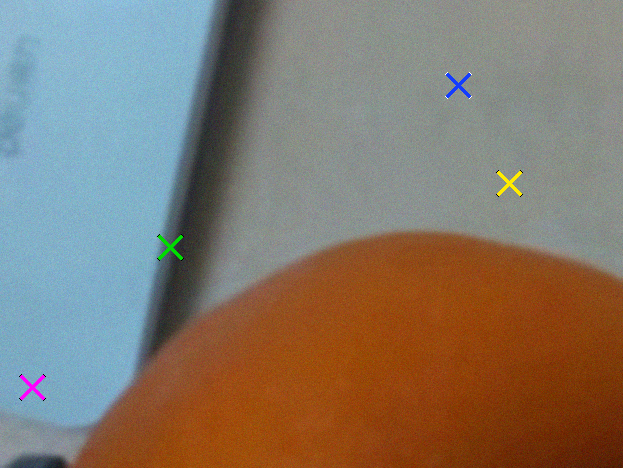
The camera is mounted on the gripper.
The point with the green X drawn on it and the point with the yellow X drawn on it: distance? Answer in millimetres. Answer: 71
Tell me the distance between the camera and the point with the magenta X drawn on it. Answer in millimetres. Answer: 230
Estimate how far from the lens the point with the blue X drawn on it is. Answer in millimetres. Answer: 231
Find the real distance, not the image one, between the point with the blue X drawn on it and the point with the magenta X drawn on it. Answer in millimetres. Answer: 106
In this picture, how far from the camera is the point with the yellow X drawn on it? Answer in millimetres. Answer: 233
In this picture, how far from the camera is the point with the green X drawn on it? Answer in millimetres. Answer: 229
